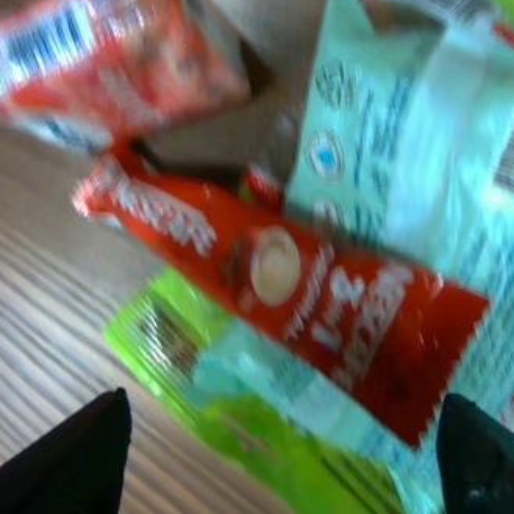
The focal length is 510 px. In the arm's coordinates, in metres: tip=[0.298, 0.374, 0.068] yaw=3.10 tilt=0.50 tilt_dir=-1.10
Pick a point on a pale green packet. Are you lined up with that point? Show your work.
Pale green packet: at (164, 328)
Going straight down, the gripper lands at: (309, 381)
Offset right in the image ≈ -0.057 m
Offset up in the image ≈ 0.003 m
Image right, in the arm's axes = (cos(yaw), sin(yaw)) = (cos(3.10), sin(3.10)) = (-0.999, 0.042)
Image up, in the arm's axes = (-sin(yaw), cos(yaw)) = (-0.042, -0.999)
Move = offset right · image right + offset up · image up = -0.057 · (-0.999, 0.042) + 0.003 · (-0.042, -0.999) = (0.057, -0.005) m
Goal = tip + move = (0.298, 0.374) + (0.057, -0.005) = (0.355, 0.369) m
Length of the move = √(0.057² + (-0.005)²) = 0.057 m
Lined up (within 0.02 m)? 0.057 ≥ 0.02, so no
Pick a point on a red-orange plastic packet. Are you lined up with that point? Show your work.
Red-orange plastic packet: at (366, 313)
Going straight down, the gripper lands at: (309, 381)
Offset right in the image ≈ 0.013 m
Offset up in the image ≈ 0.018 m
Image right, in the arm's axes = (cos(yaw), sin(yaw)) = (cos(3.10), sin(3.10)) = (-0.999, 0.042)
Image up, in the arm's axes = (-sin(yaw), cos(yaw)) = (-0.042, -0.999)
Move = offset right · image right + offset up · image up = 0.013 · (-0.999, 0.042) + 0.018 · (-0.042, -0.999) = (-0.014, -0.017) m
Goal = tip + move = (0.298, 0.374) + (-0.014, -0.017) = (0.284, 0.357) m
Length of the move = √((-0.014)² + (-0.017)²) = 0.022 m
Lined up (within 0.02 m)? 0.022 ≥ 0.02, so no
